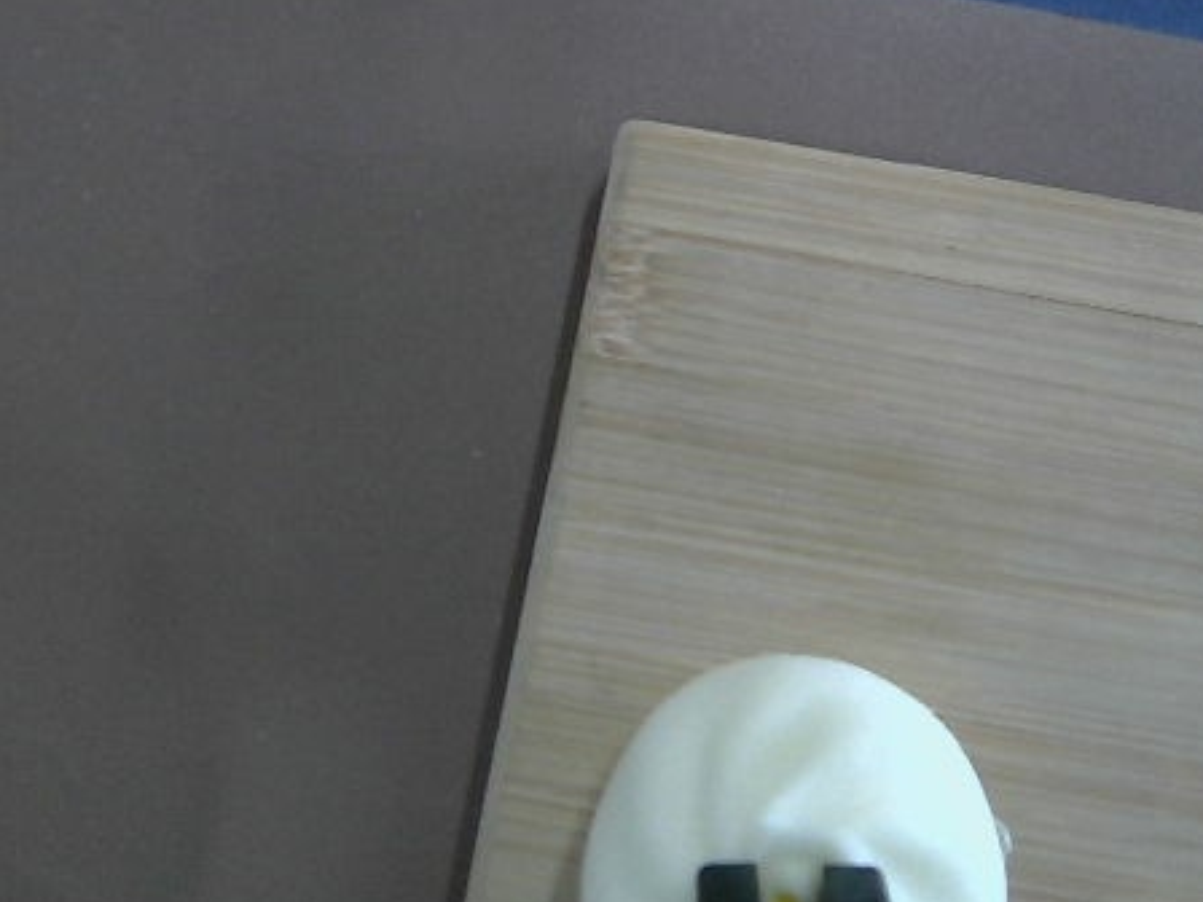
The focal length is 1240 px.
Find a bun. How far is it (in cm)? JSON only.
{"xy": [804, 787], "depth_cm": 17.3}
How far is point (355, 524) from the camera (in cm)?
21.2
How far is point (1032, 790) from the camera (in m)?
0.191
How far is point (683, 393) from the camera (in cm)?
20.3
